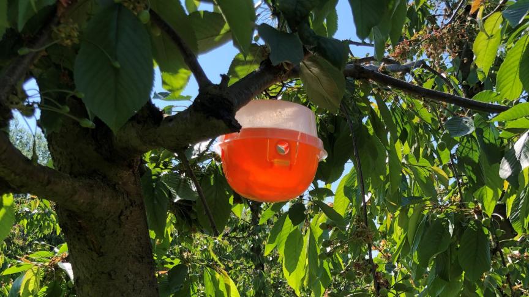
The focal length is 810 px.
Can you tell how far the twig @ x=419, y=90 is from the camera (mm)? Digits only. 1369
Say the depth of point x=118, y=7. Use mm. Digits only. 856
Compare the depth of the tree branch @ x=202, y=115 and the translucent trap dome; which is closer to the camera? tree branch
